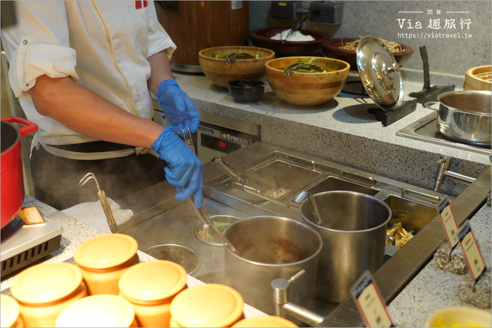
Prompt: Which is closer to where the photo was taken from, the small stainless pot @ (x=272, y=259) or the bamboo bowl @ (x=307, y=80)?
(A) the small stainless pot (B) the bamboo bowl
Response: A

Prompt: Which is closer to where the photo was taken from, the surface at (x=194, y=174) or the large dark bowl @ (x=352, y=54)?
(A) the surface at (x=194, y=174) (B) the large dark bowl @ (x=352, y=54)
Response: A

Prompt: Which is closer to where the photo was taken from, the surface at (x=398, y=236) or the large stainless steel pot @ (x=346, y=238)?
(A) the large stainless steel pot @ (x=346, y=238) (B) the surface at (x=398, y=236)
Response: A

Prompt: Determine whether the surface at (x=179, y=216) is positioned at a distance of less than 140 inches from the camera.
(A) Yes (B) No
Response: A

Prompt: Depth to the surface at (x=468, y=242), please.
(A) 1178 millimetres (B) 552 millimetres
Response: A

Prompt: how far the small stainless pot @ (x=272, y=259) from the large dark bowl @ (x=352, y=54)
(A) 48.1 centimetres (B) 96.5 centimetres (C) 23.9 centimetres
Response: B

